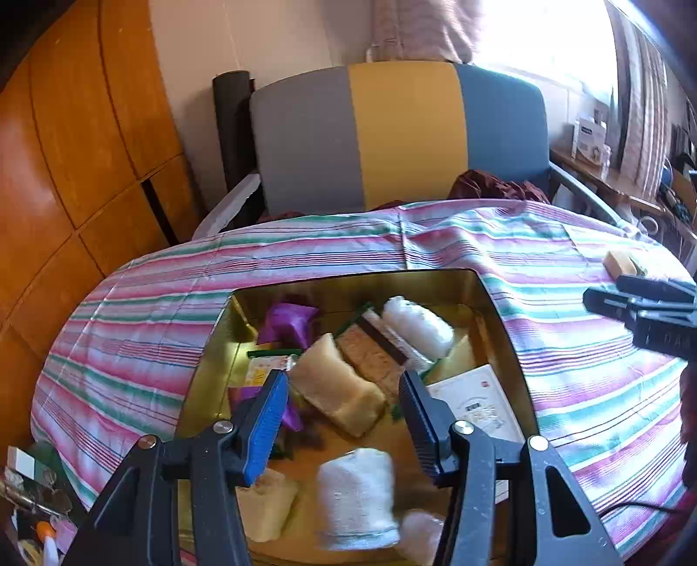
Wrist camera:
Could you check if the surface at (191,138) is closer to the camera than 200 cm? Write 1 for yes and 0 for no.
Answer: 1
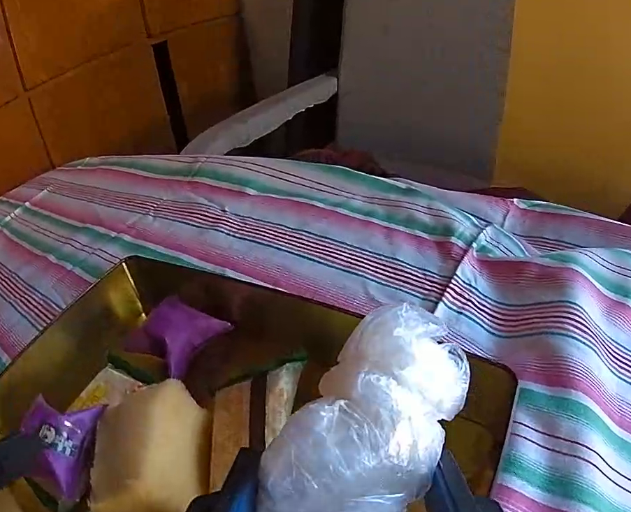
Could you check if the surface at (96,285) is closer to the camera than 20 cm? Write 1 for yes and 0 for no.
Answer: 0
